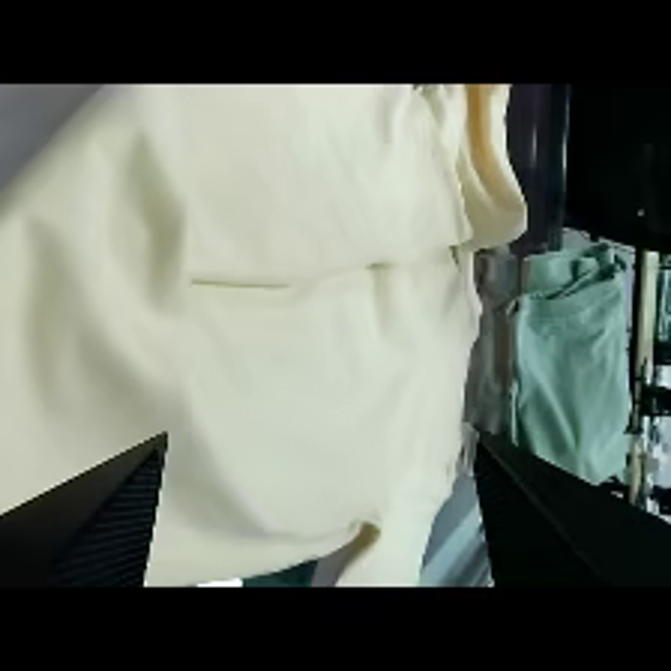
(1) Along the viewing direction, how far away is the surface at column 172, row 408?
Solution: Around 12.7 inches
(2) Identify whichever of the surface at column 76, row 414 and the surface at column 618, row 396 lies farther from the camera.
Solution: The surface at column 618, row 396
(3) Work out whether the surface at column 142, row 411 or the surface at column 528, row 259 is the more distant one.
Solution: The surface at column 528, row 259
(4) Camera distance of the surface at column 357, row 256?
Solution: Around 19.5 inches
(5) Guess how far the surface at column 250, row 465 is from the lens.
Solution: Around 15.7 inches
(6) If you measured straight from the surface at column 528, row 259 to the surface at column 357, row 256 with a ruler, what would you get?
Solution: Around 20.1 inches
